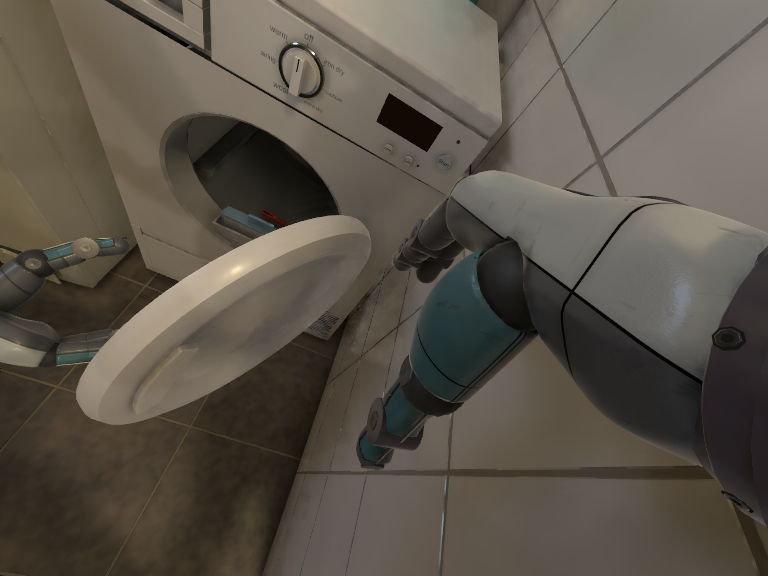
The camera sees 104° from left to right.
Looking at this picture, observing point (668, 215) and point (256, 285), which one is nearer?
point (668, 215)

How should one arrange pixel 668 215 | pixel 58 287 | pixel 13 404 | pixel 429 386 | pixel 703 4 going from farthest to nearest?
pixel 58 287, pixel 13 404, pixel 703 4, pixel 429 386, pixel 668 215

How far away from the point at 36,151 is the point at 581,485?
2.917ft

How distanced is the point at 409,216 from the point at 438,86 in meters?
0.212

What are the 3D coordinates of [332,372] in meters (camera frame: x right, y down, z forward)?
(-0.167, 0.275, 0.978)

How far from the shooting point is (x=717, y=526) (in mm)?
122

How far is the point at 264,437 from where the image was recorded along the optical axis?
0.847 meters

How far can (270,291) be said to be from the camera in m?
0.425

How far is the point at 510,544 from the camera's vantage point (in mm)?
197

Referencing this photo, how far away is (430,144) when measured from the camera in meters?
0.436

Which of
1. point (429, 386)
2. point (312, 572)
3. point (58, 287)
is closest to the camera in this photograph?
point (429, 386)

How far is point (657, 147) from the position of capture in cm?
22.4

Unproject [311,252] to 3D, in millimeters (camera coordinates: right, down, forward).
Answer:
(-88, -43, 366)

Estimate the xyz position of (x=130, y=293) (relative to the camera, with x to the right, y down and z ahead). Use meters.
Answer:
(-0.739, 0.016, 0.876)

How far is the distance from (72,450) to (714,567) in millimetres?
1038

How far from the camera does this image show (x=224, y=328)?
0.416m

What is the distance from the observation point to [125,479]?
693mm

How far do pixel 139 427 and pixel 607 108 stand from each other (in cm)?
107.6

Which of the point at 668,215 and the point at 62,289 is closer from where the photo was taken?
the point at 668,215

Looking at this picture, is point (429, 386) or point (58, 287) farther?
point (58, 287)

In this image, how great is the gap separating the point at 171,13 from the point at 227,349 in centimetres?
46.2

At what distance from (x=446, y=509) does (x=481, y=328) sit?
24.9 centimetres

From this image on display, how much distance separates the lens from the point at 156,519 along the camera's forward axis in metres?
0.684
